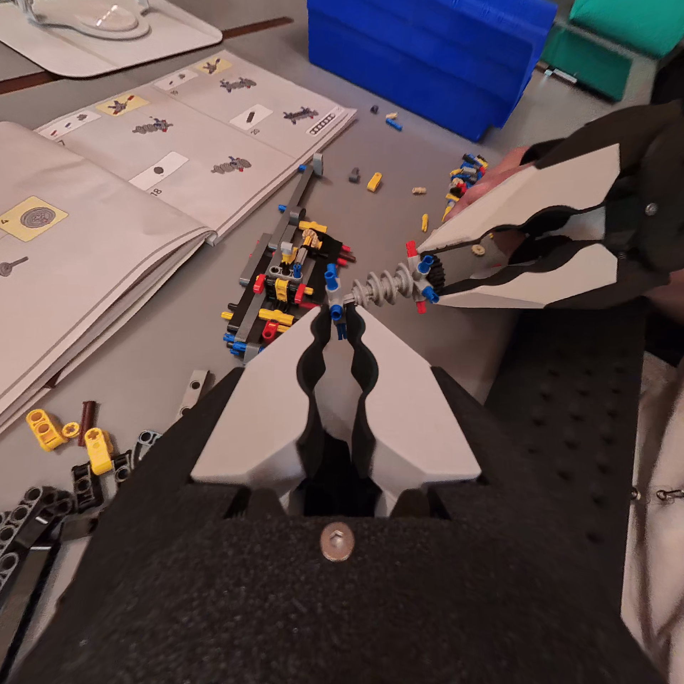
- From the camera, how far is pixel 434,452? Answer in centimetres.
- The camera is 6.9 cm from pixel 434,452.
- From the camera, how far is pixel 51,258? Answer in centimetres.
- The camera is 18.5 cm from pixel 51,258.
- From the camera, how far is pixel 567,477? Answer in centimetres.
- The camera is 17.2 cm from pixel 567,477.
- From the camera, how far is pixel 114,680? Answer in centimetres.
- The camera is 3.6 cm from pixel 114,680.
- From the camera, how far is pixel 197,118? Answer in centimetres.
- The camera is 29.3 cm from pixel 197,118.
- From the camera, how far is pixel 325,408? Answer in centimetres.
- The camera is 18.6 cm from pixel 325,408.
